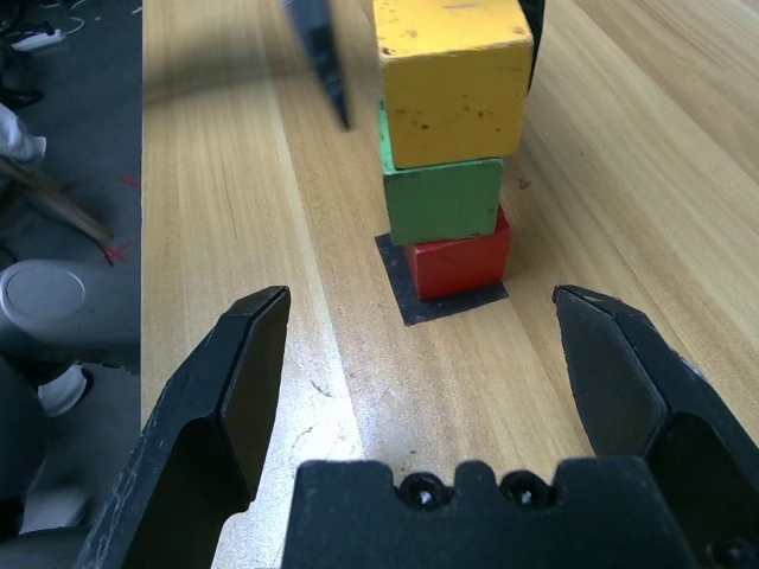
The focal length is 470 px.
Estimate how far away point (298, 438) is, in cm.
18.7
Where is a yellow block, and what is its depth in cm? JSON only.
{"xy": [452, 83], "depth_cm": 12.7}
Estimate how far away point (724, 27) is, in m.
0.290
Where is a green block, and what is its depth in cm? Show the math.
Location: (441, 199)
Edge pixels: (383, 175), (501, 163)
Apparent span = √((501 - 383)² + (175 - 163)²) = 119 px
True span ≈ 3.8 cm
Depth = focal length × true span / apparent span = 470 × 3.8 / 119 = 15.0 cm
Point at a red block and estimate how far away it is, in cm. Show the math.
Location: (457, 264)
Edge pixels: (414, 281), (510, 240)
Apparent span = √((510 - 414)² + (281 - 240)²) = 104 px
True span ≈ 4.3 cm
Depth = focal length × true span / apparent span = 470 × 4.3 / 104 = 19.4 cm
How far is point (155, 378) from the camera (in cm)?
20.9
